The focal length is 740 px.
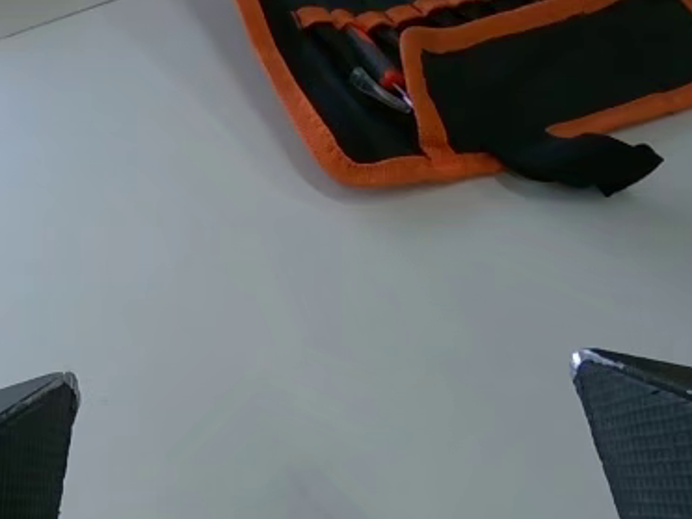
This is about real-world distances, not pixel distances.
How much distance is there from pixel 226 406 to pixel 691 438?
0.405ft

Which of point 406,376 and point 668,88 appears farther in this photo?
point 668,88

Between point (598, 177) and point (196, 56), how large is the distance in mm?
165

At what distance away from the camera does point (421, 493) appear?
0.563 ft

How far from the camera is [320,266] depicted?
22.4cm

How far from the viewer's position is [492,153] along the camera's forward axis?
0.264 m

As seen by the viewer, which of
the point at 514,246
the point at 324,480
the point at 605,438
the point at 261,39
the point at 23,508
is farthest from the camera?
the point at 261,39

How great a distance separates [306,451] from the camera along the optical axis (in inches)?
6.92

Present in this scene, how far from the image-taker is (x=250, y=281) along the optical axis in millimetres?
216

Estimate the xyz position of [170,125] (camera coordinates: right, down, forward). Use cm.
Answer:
(-6.5, -4.9, 27.0)

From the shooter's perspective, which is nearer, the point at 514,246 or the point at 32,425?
the point at 32,425

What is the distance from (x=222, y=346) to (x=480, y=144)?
0.123m

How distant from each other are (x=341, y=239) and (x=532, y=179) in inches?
2.92

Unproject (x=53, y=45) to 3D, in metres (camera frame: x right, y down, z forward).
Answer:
(-0.126, -0.092, 0.307)

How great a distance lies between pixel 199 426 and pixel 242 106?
0.478ft

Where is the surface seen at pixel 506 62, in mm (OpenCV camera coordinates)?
(61, -75, 296)

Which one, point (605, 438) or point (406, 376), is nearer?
point (605, 438)

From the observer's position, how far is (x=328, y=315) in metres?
0.210

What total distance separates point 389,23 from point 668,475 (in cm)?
25.8

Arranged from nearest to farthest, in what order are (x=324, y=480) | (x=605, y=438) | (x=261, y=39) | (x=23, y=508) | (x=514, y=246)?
(x=23, y=508) → (x=605, y=438) → (x=324, y=480) → (x=514, y=246) → (x=261, y=39)

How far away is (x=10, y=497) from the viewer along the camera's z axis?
71mm

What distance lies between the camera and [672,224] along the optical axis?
0.843 ft

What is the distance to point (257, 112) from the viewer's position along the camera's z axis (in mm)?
281
